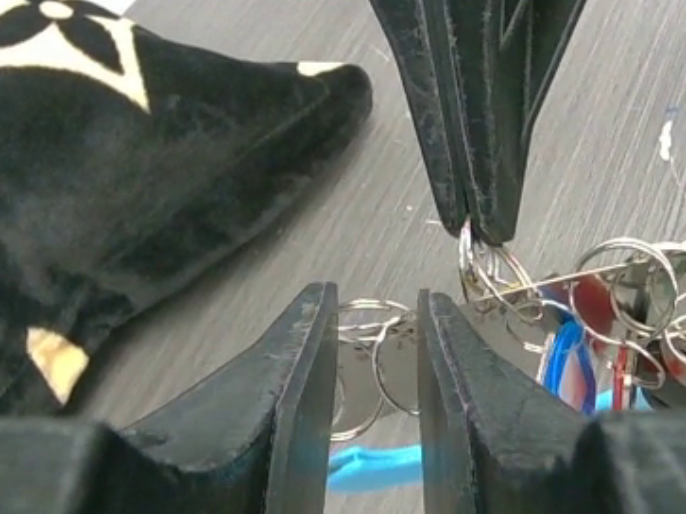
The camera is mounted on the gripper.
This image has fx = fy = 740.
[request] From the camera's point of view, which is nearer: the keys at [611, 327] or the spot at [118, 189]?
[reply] the keys at [611, 327]
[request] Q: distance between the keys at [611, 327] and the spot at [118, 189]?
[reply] approximately 12.8 inches
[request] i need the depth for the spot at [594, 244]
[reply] approximately 16.7 inches
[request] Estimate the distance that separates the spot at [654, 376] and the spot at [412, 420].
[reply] approximately 9.5 inches
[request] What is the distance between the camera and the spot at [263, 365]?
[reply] approximately 4.0 inches
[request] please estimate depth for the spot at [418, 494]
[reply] approximately 14.9 inches
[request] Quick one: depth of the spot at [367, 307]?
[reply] approximately 17.4 inches
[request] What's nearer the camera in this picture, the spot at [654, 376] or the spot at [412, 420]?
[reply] the spot at [654, 376]
